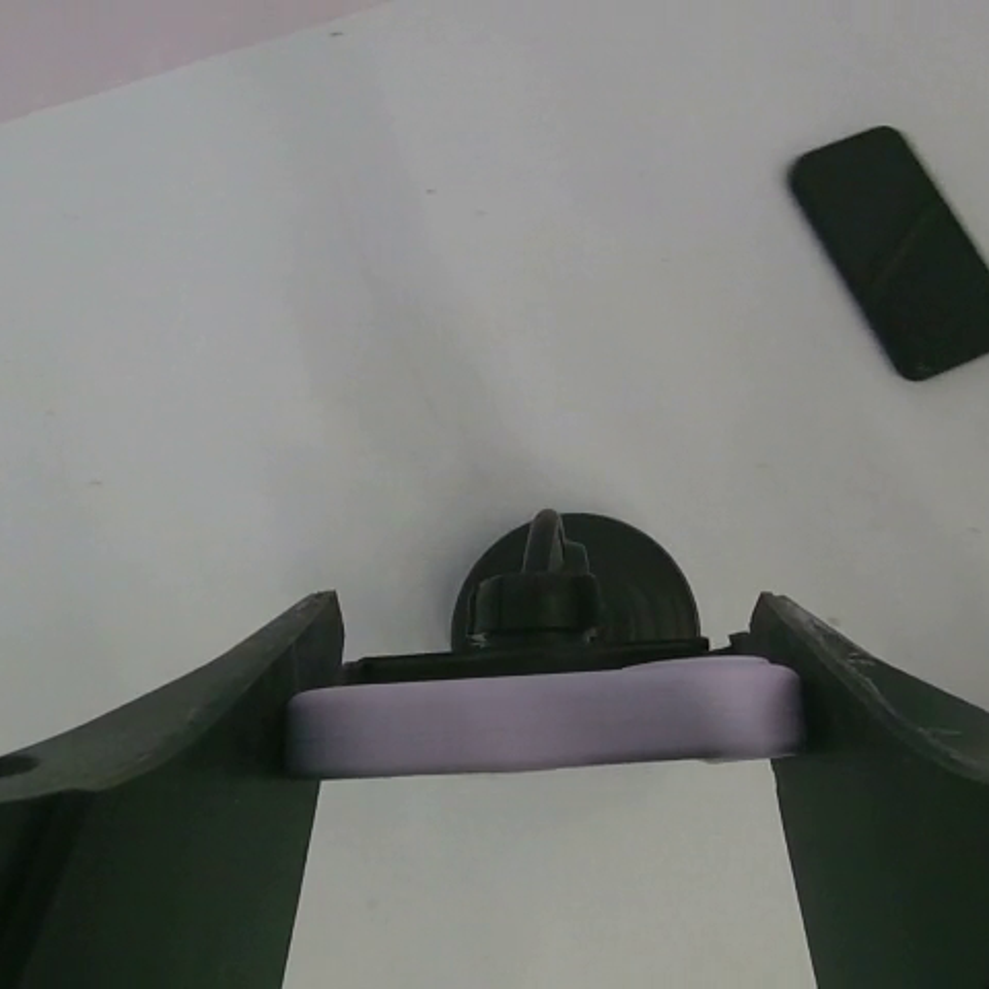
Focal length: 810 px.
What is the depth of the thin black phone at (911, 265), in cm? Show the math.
Real size ≈ 15.1 cm
Edge pixels: (840, 143), (968, 362)
Size in the image = √((968 − 840)² + (362 − 143)²) = 254 px
Distance from the camera = focal length × real size / size in the image = 810 × 15.1 / 254 = 48.2 cm
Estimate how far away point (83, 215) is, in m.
0.463
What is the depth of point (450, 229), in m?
0.465
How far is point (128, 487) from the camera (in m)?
0.419
